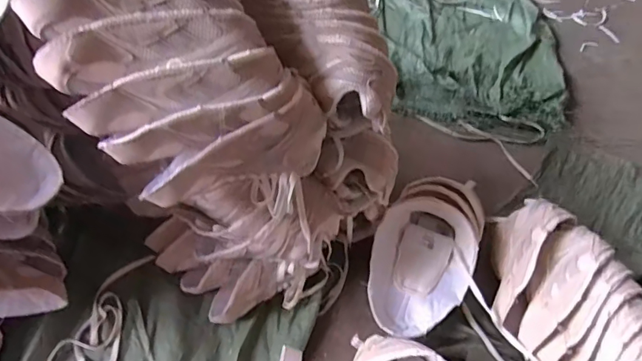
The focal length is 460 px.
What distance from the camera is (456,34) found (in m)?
1.25

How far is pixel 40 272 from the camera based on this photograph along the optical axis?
70.3cm

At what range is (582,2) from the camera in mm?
1379

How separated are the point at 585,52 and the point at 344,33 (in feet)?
3.15

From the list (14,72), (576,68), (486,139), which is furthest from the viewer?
(576,68)

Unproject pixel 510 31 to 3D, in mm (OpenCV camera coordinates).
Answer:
(519, -410, 1249)

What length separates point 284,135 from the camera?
518 millimetres

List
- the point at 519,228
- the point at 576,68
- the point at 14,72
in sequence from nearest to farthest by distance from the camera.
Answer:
the point at 14,72, the point at 519,228, the point at 576,68

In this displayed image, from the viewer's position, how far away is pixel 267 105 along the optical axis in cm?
48.7

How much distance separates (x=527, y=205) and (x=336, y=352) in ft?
1.34

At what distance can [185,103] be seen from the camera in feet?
1.57

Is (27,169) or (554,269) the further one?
(554,269)

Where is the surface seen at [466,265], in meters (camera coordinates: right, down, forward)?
(0.234, 0.137, 0.732)

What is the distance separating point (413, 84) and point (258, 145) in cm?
67.4

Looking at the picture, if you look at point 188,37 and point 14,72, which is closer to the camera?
point 188,37

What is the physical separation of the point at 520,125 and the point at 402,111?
266 mm

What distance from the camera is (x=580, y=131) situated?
103.8 centimetres

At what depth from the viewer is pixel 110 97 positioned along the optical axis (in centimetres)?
45.1

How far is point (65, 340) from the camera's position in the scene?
28.61 inches

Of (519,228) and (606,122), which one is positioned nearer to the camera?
(519,228)

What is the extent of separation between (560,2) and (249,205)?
125.6 cm

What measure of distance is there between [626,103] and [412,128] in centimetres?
54.6

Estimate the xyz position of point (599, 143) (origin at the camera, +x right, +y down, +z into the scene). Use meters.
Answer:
(0.627, -0.084, 1.023)
